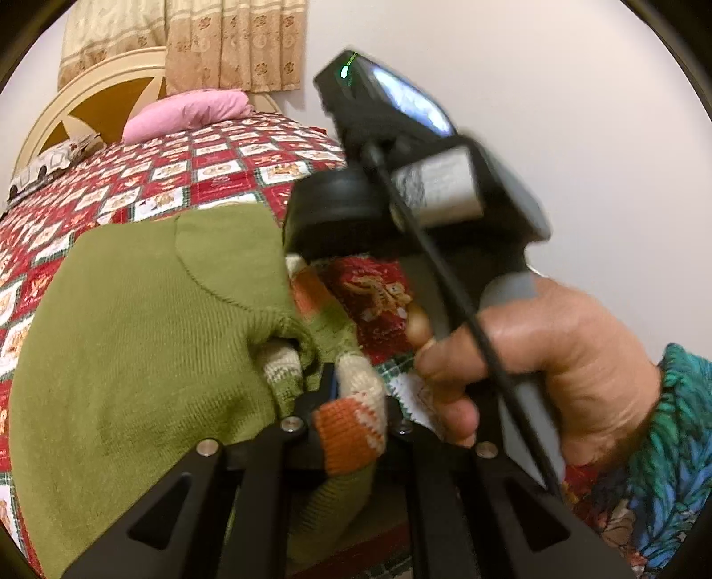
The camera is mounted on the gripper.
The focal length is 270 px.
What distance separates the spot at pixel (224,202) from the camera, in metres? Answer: Roughly 0.295 meters.
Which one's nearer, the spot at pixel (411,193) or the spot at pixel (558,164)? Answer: The spot at pixel (411,193).
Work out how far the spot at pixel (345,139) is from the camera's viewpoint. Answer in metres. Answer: Roughly 0.089 meters.
